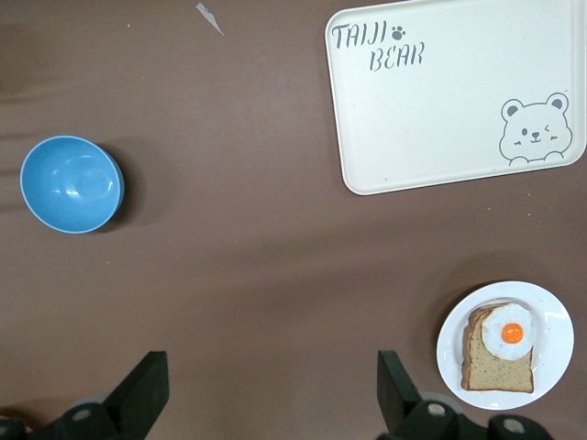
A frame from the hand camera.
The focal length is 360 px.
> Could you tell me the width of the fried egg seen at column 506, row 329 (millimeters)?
84mm
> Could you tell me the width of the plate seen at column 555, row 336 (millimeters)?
224mm
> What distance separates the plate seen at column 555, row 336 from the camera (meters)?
0.580m
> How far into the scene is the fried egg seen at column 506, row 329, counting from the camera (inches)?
22.0in
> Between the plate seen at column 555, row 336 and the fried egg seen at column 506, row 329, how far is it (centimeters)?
9.6cm
